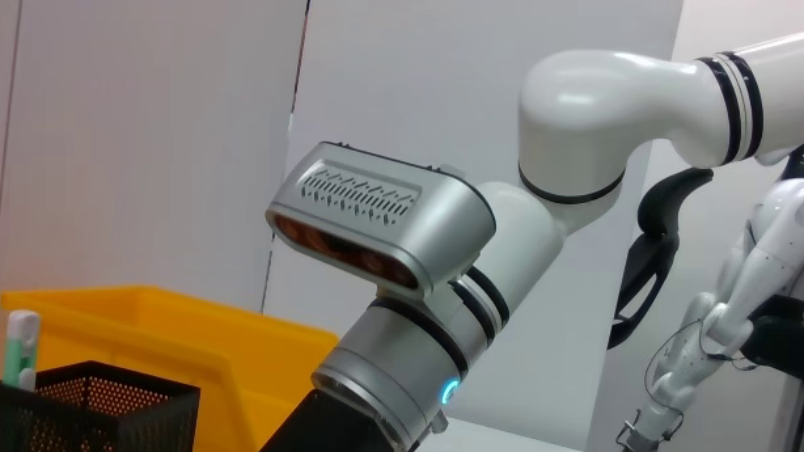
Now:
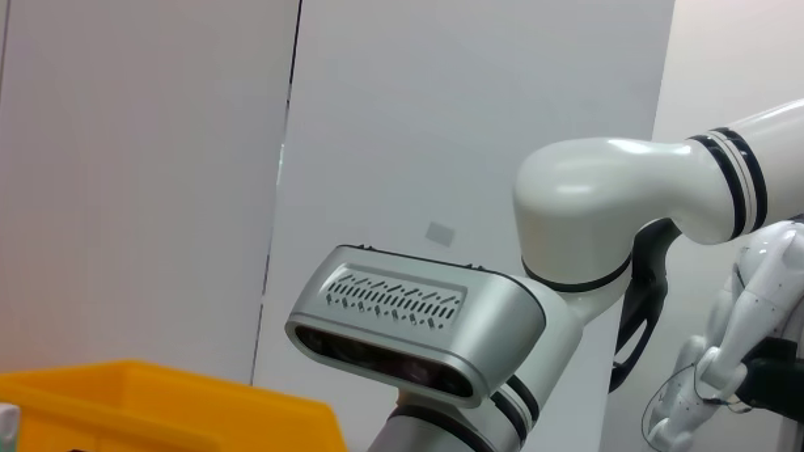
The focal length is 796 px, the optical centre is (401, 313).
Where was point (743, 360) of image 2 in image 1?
[749, 317]
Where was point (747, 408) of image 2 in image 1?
[751, 365]
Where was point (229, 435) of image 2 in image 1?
[238, 360]
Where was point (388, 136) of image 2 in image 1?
[402, 75]
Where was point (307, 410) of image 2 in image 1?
[313, 338]
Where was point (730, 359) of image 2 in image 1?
[736, 316]
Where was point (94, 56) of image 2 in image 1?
out of view
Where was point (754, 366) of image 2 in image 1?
[761, 323]
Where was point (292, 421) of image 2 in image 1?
[299, 348]
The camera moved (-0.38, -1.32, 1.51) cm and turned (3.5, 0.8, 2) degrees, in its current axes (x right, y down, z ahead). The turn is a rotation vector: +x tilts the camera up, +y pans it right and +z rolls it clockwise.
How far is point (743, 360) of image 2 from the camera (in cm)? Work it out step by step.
Match in image 1: (749, 317)
Lens distortion: small
With the camera's turn undone = (749, 317) rotated by (-3.5, -0.8, -2) degrees = (737, 354)
Parallax in x = 737 − 743 = -6 px, too small to triangulate
Depth by eye ≈ 182.9 cm
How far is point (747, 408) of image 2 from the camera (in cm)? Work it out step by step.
Match in image 1: (751, 365)
Lens distortion: small
With the camera's turn undone = (751, 365) rotated by (-3.5, -0.8, -2) degrees = (742, 402)
Parallax in y = 402 − 408 = -6 px, too small to triangulate
Depth by eye ≈ 230.5 cm
